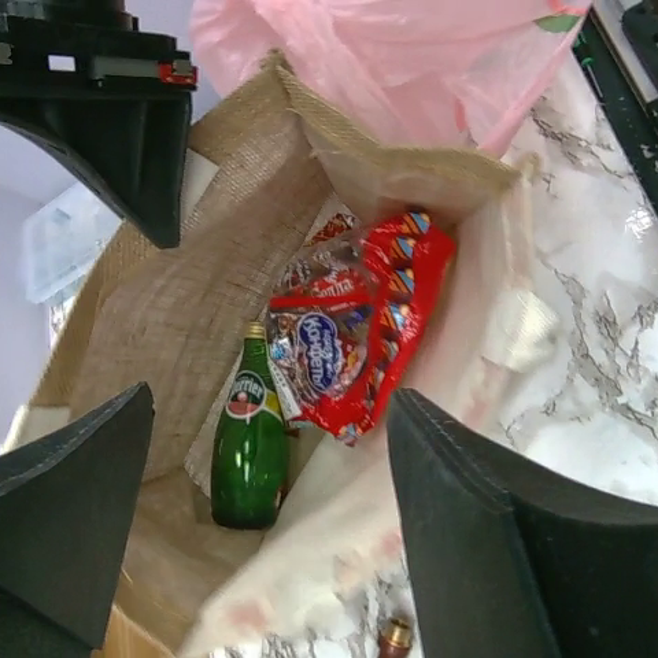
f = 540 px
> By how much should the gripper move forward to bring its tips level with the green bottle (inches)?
6
